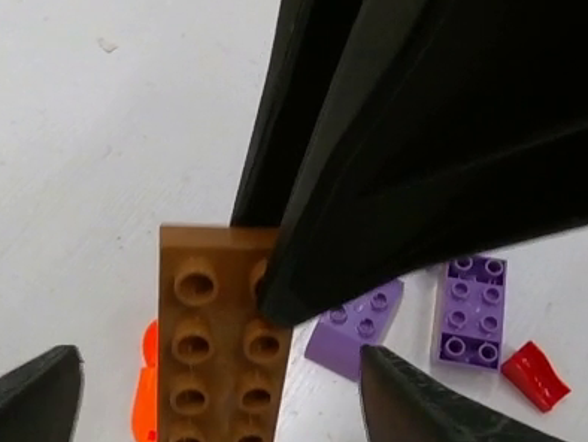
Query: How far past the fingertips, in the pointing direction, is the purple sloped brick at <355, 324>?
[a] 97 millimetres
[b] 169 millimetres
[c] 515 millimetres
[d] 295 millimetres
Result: [a] 97 millimetres
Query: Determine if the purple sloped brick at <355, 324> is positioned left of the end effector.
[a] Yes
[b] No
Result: [b] No
